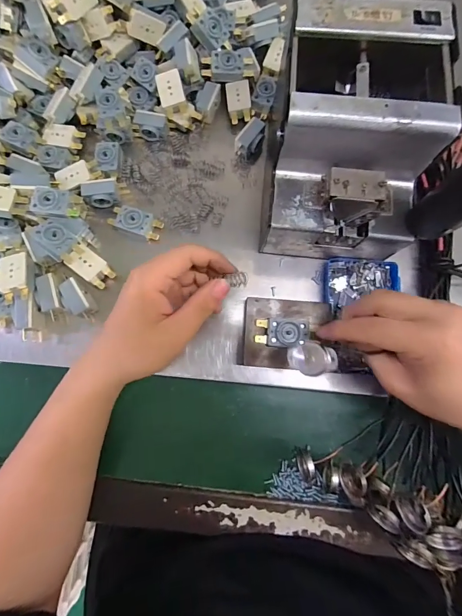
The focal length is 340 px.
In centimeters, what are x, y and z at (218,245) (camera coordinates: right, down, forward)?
(-1.5, -7.5, 38.7)

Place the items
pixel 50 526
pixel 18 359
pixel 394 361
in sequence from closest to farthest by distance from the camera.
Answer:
1. pixel 394 361
2. pixel 50 526
3. pixel 18 359

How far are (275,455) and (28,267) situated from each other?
306 mm

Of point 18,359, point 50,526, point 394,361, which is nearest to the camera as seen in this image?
point 394,361

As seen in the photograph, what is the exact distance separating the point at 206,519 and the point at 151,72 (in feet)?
1.55

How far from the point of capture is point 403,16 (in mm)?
243

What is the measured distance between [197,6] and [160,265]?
1.071 feet

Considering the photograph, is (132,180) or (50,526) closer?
(50,526)

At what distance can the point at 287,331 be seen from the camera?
12.35 inches

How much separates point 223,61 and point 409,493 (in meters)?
0.46

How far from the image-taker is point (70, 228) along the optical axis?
333mm

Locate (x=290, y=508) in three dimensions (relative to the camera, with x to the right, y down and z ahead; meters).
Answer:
(0.056, 0.186, 0.351)

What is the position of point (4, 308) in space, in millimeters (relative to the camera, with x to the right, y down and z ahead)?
(-228, -1, 333)

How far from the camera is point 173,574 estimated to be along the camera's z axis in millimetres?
317

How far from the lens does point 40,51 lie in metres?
0.33

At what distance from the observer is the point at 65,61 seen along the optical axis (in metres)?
0.35

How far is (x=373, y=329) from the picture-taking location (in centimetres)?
25.2

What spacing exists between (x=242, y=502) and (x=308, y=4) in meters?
0.44

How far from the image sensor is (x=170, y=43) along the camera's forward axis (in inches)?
13.99

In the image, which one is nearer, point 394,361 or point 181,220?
point 394,361

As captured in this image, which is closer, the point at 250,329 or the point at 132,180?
the point at 250,329

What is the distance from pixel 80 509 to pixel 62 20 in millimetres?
486

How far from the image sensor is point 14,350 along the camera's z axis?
0.35 m
